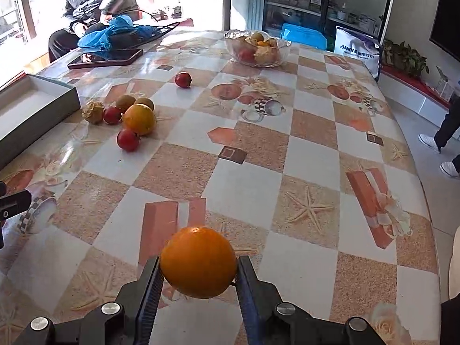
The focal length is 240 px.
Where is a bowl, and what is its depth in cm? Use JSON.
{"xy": [243, 45], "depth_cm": 34.6}
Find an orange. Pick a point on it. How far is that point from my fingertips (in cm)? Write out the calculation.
Where the fingertips would meet: at (200, 267), depth ~ 12.9 cm
Orange: at (197, 262), depth ~ 9.9 cm
Forward = object depth - fingertip depth = 9.9 - 12.9 = -3.0 cm
Right of the fingertips ~ -0.2 cm
Down from the fingertips ~ -1.1 cm
Distance = sqrt(forward**2 + right**2 + down**2) = sqrt((-3.0)**2 + (-0.2)**2 + (-1.1)**2) = 3.2 cm
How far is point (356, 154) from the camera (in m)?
0.241
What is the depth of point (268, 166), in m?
0.229
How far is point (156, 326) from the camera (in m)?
0.144
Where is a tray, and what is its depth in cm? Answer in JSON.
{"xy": [21, 112], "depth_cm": 31.3}
